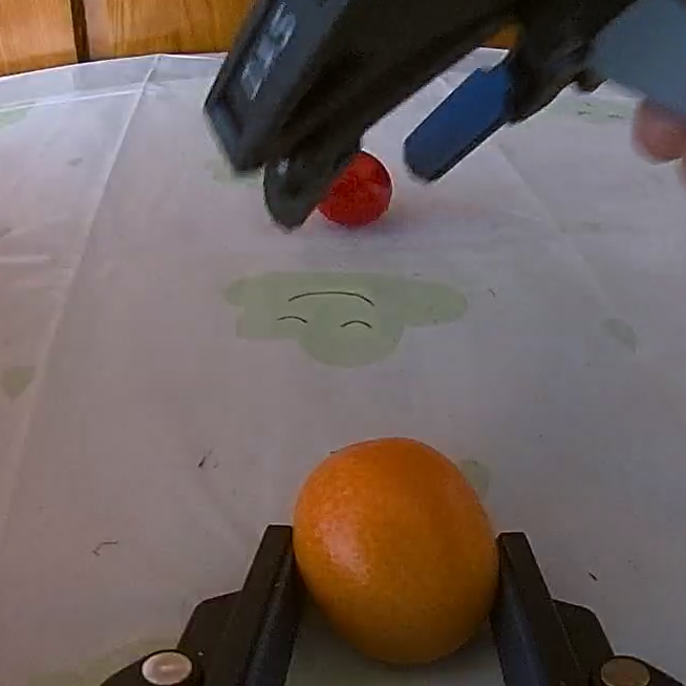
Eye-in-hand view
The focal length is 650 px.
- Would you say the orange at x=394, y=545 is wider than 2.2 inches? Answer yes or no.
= No.
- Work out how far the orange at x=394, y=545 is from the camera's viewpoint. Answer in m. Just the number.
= 0.097
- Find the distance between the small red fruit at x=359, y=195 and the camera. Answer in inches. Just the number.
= 8.2
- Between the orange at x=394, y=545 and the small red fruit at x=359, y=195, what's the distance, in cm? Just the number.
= 14.2
